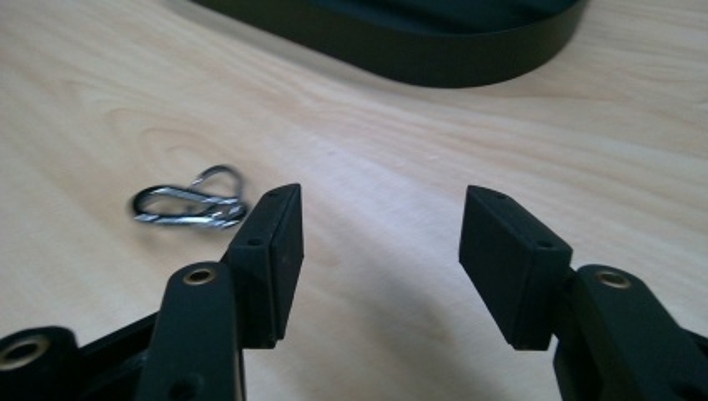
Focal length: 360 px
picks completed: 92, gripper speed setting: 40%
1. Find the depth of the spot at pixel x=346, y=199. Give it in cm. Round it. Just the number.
15
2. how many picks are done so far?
92 picks
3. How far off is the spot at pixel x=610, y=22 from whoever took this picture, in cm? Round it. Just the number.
19
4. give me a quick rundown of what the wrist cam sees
A shiny metal carabiner-style clip with a ring lies on a light wood-grain surface, left of centre. A dark, round-cornered tray or container is partly visible at the top edge. The gripper's two black jaws are open in the foreground with nothing between them.
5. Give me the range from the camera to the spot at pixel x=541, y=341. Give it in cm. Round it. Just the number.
7
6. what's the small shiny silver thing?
It's a metal carabiner-style clip with a ring attached.
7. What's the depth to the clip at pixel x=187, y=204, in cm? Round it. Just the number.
16
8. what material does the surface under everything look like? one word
Wood
